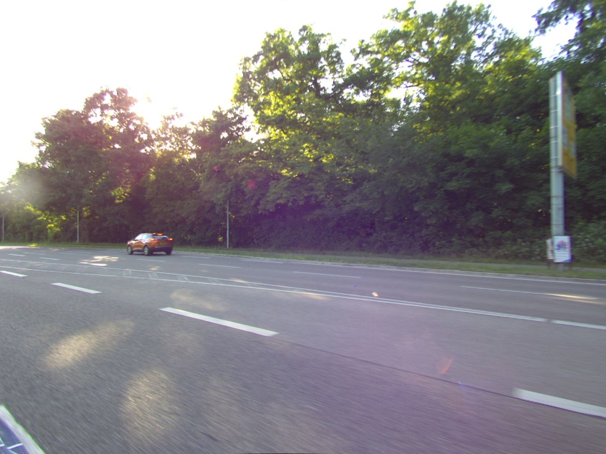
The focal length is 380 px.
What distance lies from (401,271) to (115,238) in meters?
48.8

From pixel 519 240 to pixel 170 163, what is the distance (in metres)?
31.3

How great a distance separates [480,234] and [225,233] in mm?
24896

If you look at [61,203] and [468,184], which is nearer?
[468,184]

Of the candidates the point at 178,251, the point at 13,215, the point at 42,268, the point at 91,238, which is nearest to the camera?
the point at 42,268

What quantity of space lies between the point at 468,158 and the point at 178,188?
2747 cm

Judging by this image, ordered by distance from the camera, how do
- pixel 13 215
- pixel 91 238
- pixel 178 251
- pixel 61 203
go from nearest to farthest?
pixel 178 251 → pixel 61 203 → pixel 91 238 → pixel 13 215

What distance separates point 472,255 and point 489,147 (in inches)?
201

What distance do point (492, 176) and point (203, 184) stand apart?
21.5 meters

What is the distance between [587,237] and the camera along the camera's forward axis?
16052 mm

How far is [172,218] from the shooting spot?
38564 millimetres

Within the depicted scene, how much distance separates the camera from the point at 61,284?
11105 mm

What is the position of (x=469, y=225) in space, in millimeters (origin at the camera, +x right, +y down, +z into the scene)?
(8204, -79, 19121)

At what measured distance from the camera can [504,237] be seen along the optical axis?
17.9 m

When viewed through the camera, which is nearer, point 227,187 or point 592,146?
point 592,146

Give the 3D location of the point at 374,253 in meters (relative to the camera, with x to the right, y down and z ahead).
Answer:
(4.25, 1.53, 22.89)

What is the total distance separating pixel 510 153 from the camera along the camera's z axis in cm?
1781

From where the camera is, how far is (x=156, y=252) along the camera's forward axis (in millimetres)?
23709

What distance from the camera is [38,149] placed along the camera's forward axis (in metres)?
56.9

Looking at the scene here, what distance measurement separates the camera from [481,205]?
747 inches

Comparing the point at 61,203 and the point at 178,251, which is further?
the point at 61,203

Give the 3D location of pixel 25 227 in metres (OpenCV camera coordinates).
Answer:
(-48.97, 0.10, 64.27)

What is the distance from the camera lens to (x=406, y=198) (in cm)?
2237
